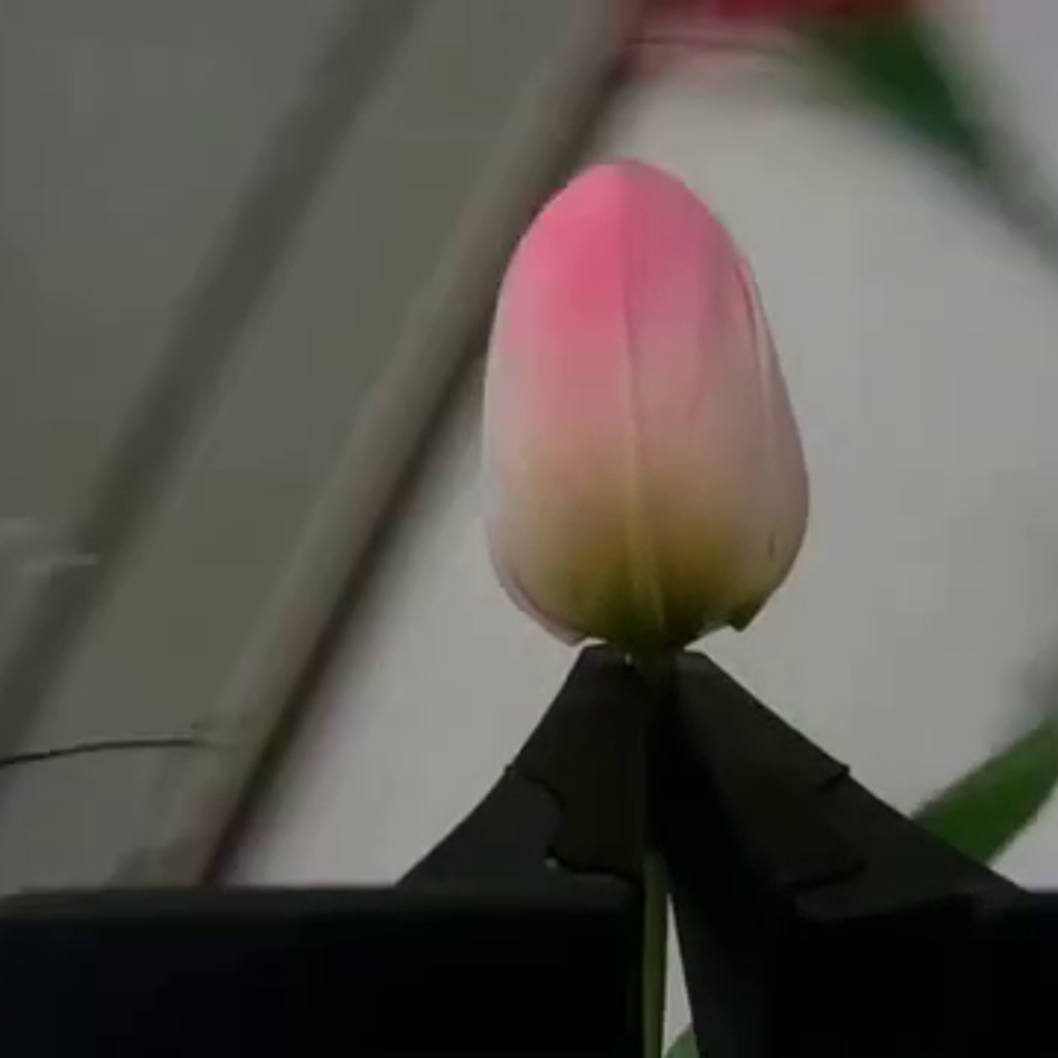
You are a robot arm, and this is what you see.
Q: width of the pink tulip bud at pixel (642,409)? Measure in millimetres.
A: 33 mm
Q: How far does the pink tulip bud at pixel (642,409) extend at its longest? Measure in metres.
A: 0.054 m
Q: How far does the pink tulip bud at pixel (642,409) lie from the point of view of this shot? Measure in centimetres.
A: 9.8 cm
